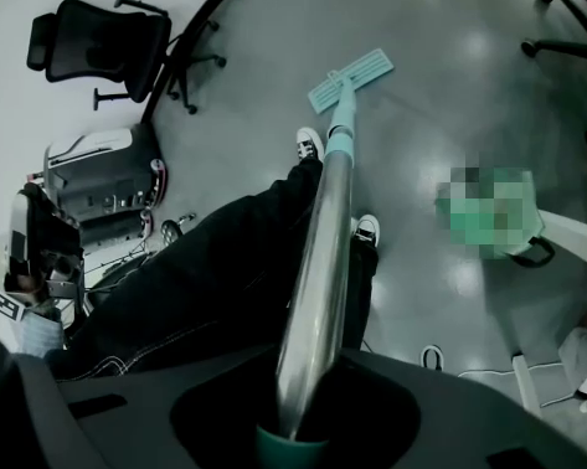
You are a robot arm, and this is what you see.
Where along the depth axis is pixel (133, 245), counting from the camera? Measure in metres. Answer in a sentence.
From the viewpoint of this photo, pixel (133, 245) is 2.272 m away.
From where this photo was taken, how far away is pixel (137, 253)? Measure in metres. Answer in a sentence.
The camera sees pixel (137, 253) at a depth of 2.289 m.
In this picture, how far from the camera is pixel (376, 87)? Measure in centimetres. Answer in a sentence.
The camera sees pixel (376, 87) at a depth of 59.9 cm.
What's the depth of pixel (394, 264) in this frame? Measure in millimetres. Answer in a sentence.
The estimated depth of pixel (394, 264) from the camera is 735 mm.
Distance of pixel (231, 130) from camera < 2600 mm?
Yes
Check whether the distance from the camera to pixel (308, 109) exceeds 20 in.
Yes
